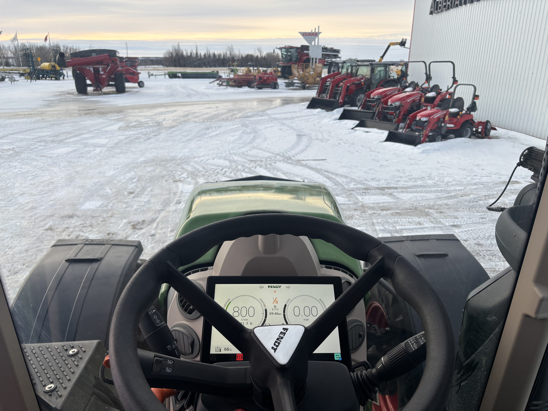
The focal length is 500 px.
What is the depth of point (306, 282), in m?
2.091
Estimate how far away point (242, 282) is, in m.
2.089
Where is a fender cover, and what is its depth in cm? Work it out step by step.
Pixel: (74, 290)
Endpoints: (18, 335), (140, 241)
Apparent span = sqrt((140 - 18)**2 + (335 - 241)**2) = 154 px
Physical span ~ 77.2 cm
Distance from the camera = focal length * physical span / apparent span = 500 * 77.2 / 154 = 250.6 cm
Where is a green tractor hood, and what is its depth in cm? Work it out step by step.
Pixel: (266, 202)
Endpoints: (187, 202), (345, 222)
Apparent span = sqrt((345 - 187)**2 + (222 - 202)**2) = 159 px
Physical span ~ 88.9 cm
Distance from the camera = focal length * physical span / apparent span = 500 * 88.9 / 159 = 279.6 cm
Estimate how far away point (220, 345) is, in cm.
200.4
